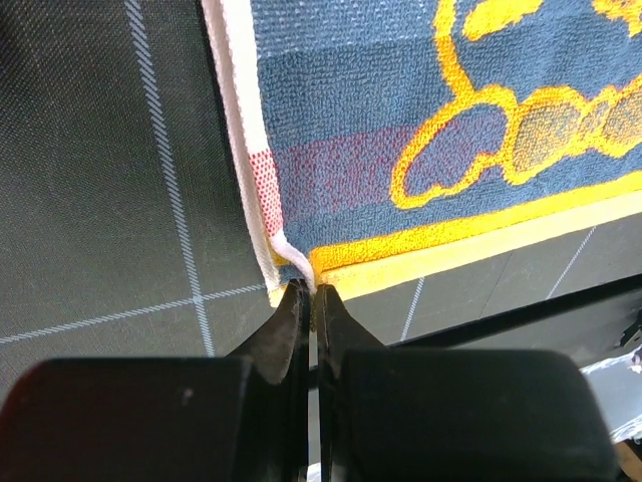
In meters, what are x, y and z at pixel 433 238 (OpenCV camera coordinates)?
(0.046, -0.002, 0.163)

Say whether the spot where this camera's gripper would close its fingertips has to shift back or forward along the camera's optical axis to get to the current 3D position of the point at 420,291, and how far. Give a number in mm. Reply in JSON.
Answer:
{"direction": "forward", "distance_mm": 52}

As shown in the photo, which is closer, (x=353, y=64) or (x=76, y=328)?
(x=353, y=64)

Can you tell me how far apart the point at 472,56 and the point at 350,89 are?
3.9 cm

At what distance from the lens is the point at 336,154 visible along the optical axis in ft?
0.405

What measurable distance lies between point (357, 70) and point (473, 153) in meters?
0.057

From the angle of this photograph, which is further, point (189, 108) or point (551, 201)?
point (551, 201)

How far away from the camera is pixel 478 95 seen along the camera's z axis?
4.95 inches

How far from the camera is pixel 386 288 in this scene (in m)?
0.190

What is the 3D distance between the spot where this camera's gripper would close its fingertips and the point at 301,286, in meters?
0.012

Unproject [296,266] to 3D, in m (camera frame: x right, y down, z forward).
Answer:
(-0.009, 0.009, 0.145)

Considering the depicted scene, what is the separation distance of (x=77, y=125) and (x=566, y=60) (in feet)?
0.488

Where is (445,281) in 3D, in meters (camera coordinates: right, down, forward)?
(0.064, 0.020, 0.203)

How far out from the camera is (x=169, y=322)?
0.511ft

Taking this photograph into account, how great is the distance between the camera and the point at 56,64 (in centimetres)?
9.0

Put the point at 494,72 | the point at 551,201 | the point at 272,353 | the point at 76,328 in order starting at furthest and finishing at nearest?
the point at 551,201, the point at 76,328, the point at 494,72, the point at 272,353

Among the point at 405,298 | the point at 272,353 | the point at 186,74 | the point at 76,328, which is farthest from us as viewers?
the point at 405,298

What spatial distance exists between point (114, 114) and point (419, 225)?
0.110 meters

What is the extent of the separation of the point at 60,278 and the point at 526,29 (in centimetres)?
16.4

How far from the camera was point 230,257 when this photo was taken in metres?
0.145

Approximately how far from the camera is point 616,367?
1.326ft

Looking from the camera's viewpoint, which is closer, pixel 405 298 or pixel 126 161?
pixel 126 161

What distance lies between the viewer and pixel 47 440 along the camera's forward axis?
0.097 feet

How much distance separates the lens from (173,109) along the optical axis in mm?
105

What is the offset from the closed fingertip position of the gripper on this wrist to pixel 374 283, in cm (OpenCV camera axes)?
(2.6, -0.1, 1.7)

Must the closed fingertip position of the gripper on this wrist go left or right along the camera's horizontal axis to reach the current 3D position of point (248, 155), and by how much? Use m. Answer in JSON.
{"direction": "left", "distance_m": 0.018}
